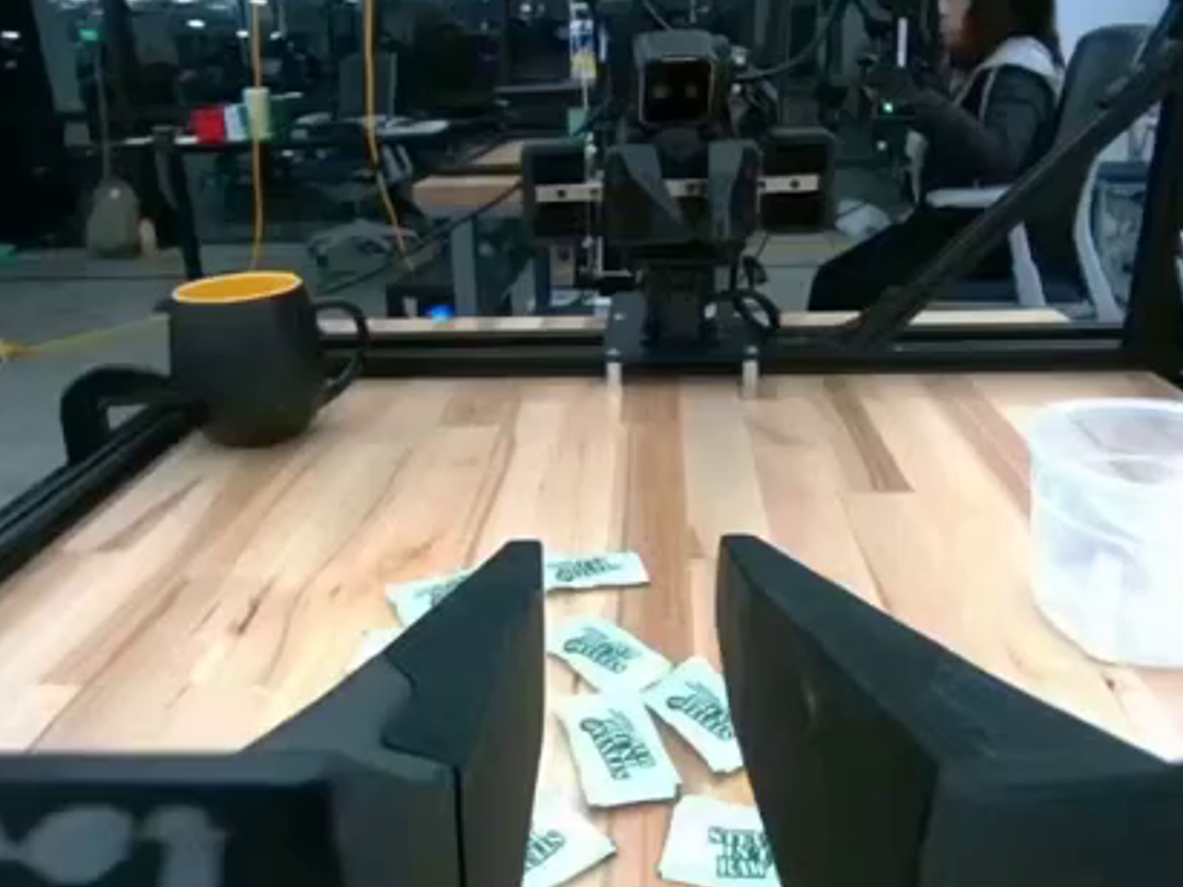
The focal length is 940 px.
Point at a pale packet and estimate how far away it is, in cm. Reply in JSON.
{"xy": [620, 758], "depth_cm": 34.3}
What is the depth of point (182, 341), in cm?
62.4
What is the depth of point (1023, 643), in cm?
40.0
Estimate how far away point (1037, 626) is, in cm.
41.0
